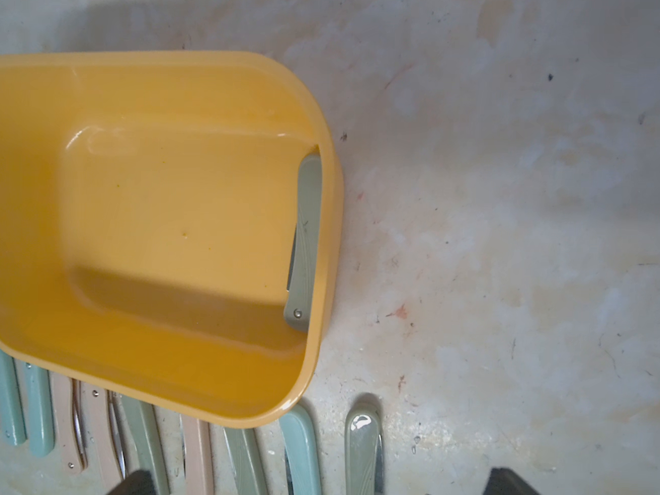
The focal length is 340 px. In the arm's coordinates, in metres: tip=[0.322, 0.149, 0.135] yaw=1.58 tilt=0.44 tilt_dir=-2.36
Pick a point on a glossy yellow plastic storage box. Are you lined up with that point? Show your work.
Glossy yellow plastic storage box: at (125, 161)
Where the gripper would land: (387, 335)
Offset right in the image ≈ -0.187 m
Offset up in the image ≈ 0.102 m
Image right, in the arm's axes = (cos(yaw), sin(yaw)) = (cos(1.58), sin(1.58)) = (-0.009, 1.000)
Image up, in the arm's axes = (-sin(yaw), cos(yaw)) = (-1.000, -0.009)
Move = offset right × image right + offset up × image up = -0.187 × (-0.009, 1.000) + 0.102 × (-1.000, -0.009) = (-0.100, -0.188) m
Target = tip + move = (0.322, 0.149) + (-0.100, -0.188) = (0.222, -0.039) m
Length of the move = √((-0.100)² + (-0.188)²) = 0.213 m
Lined up (within 0.02 m)? 0.213 ≥ 0.02, so no
